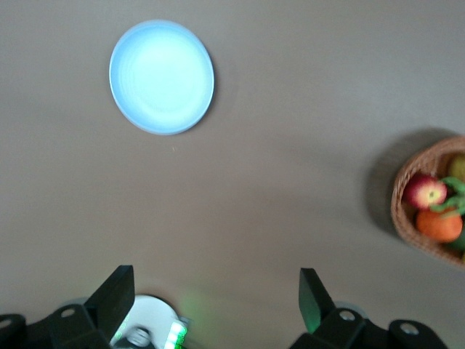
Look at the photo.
The width across the blue plate at (162, 79) works out to 19.7cm.
The apple at (425, 190) appears at a camera distance of 52.1cm.
Straight-line distance, the blue plate at (162, 79) to the apple at (425, 190): 53.9cm.
